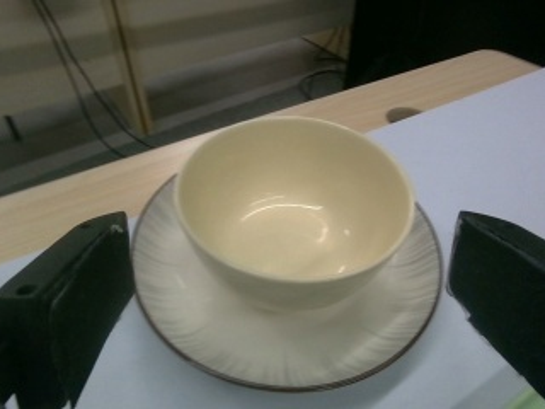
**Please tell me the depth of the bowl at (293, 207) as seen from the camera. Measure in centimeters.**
approximately 26.9 centimeters

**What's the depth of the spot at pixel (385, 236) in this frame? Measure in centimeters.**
approximately 19.7 centimeters

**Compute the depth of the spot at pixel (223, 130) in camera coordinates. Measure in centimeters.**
approximately 22.0 centimeters

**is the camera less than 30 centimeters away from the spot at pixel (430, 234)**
yes

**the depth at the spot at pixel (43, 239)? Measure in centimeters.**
approximately 28.1 centimeters

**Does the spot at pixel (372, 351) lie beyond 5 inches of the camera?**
yes

